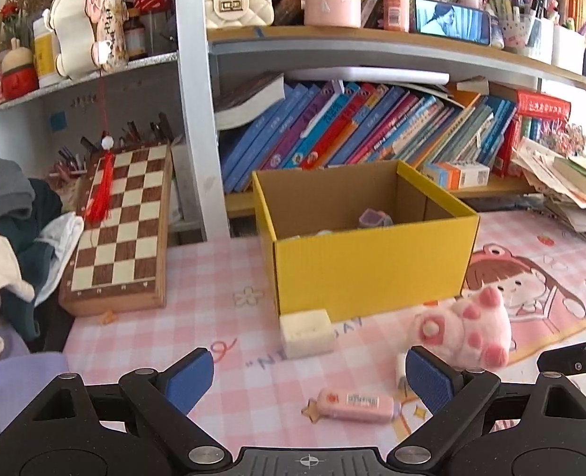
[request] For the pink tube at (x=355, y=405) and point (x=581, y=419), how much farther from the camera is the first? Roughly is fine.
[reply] about 9 inches
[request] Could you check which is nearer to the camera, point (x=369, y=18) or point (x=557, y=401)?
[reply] point (x=557, y=401)
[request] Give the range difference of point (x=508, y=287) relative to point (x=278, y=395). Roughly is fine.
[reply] about 5 inches
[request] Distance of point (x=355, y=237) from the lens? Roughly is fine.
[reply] about 13 inches
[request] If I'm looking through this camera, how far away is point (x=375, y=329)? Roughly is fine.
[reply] about 15 inches
